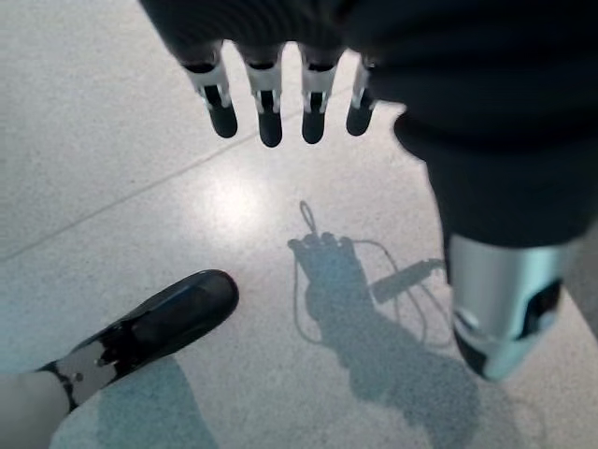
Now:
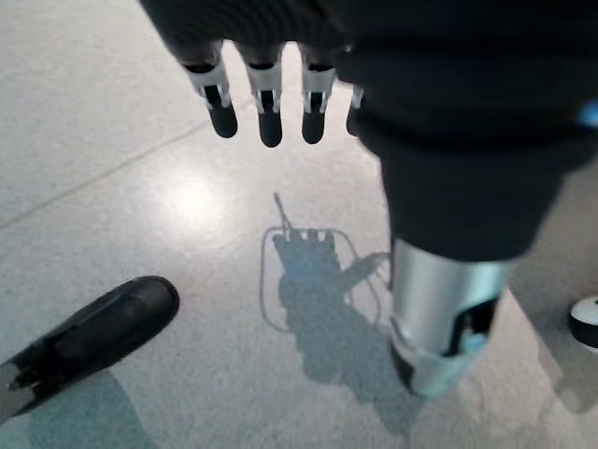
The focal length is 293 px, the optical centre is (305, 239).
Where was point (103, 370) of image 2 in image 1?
[168, 356]
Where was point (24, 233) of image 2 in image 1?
[107, 223]
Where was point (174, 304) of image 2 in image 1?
[234, 298]
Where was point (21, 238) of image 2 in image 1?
[103, 227]
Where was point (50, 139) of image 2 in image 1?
[133, 139]
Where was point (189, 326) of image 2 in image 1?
[246, 322]
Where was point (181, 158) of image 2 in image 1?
[247, 160]
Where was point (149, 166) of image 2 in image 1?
[218, 167]
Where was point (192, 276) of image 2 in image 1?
[251, 273]
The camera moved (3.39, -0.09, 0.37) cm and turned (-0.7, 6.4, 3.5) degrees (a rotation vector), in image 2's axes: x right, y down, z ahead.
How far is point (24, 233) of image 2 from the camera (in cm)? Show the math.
In image 1: (107, 223)
Lens distortion: small
With the camera's turn undone = (107, 223) rotated by (0.7, -6.4, -3.5) degrees = (54, 232)
Disparity in x = 54 - 24 = 30 px
Pixels from centre = 54 - 305 = -251 px
Depth = (focal length × move right - pixels from centre × move ahead) / disparity = (293 × 3.39 - (-251) × 0.37) / 30 = (993.27 - (-92.87)) / 30 = 1086.14 / 30 = 36.2 cm
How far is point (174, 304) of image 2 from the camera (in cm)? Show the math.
In image 1: (234, 298)
Lens distortion: small
With the camera's turn undone = (234, 298) rotated by (0.7, -6.4, -3.5) degrees = (202, 302)
Disparity in x = 202 - 174 = 28 px
Pixels from centre = 202 - 305 = -103 px
Depth = (focal length × move right - pixels from centre × move ahead) / disparity = (293 × 3.39 - (-103) × 0.37) / 28 = (993.27 - (-38.11)) / 28 = 1031.38 / 28 = 36.8 cm
